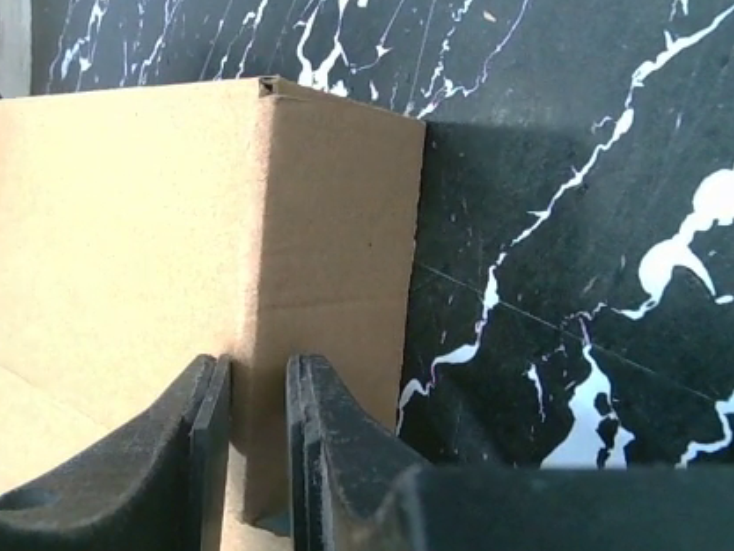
By my estimate, the point at (263, 29) is 9.0 in from the camera.
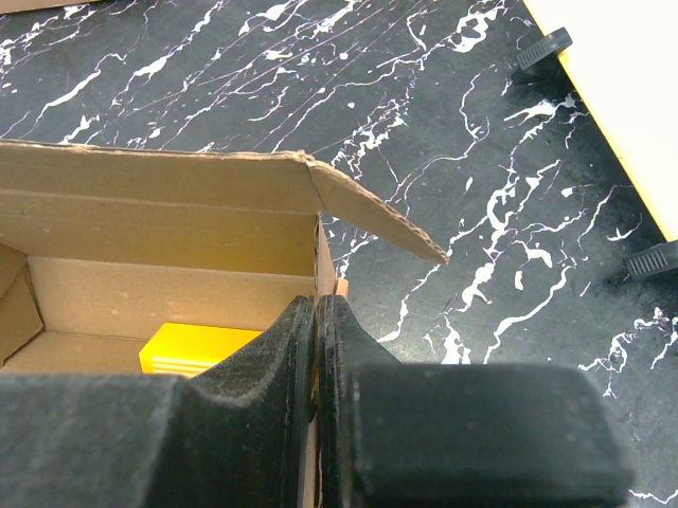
By my estimate, the point at (460, 32) is 12.4 in from the camera.
